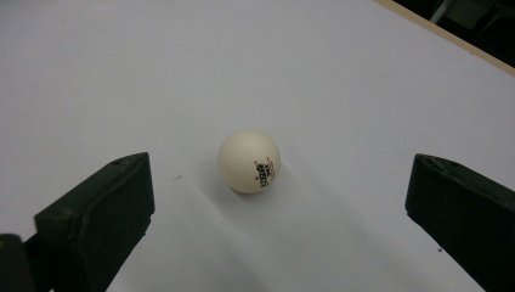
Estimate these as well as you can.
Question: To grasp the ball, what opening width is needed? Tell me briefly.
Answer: Best guess: 37 mm.

